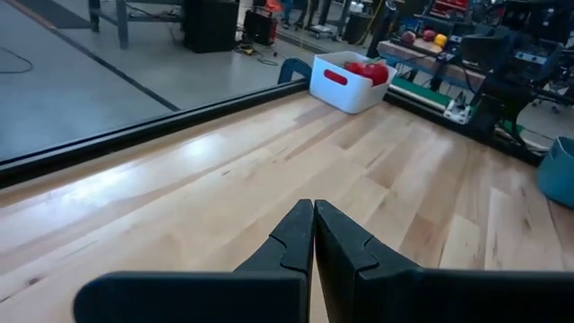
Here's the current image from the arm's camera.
Question: How far does the camera sit from pixel x=492, y=222? In mm, please.
Answer: 400 mm

Question: Give me the direct distance from pixel x=102, y=183 to pixel x=492, y=222. In mm, please.
Answer: 490 mm

Question: Compute the depth of pixel x=98, y=59 in camera coordinates. In mm, please.
Answer: 2764 mm

